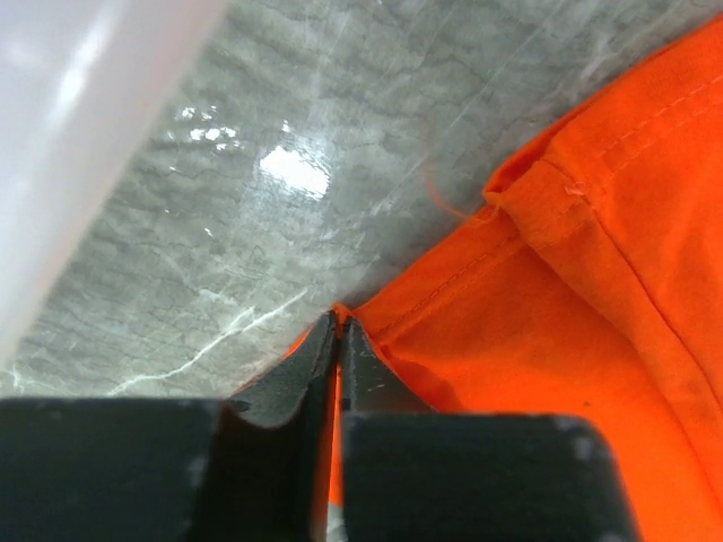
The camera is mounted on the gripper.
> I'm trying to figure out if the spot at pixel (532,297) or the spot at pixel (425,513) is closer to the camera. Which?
spot at pixel (425,513)
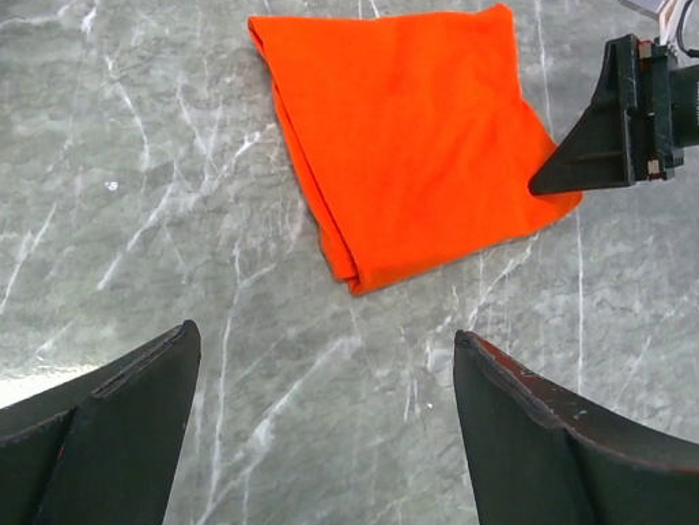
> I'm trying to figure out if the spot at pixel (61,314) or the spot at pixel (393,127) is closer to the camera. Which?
spot at pixel (61,314)
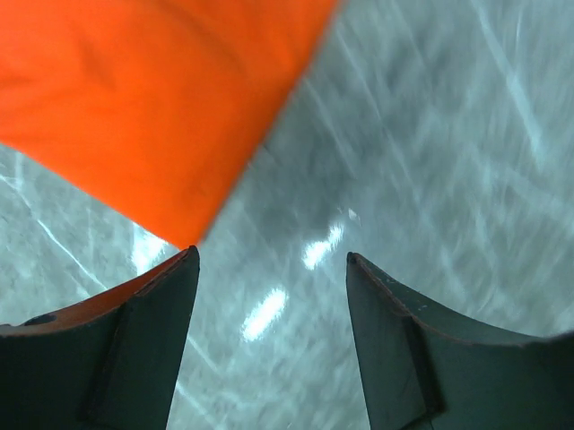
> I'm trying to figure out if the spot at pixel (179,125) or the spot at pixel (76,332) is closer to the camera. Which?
spot at pixel (76,332)
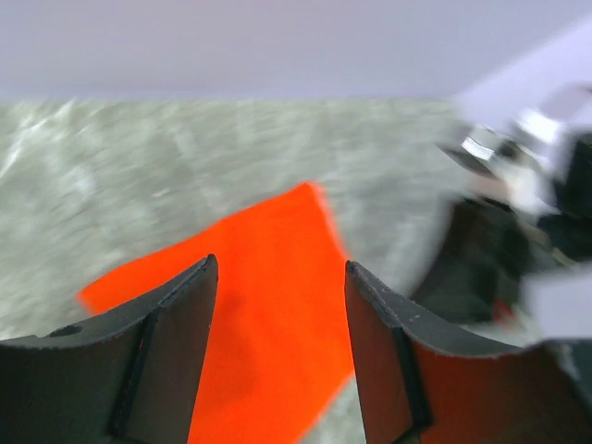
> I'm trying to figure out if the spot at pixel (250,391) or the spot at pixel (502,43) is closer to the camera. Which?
spot at pixel (250,391)
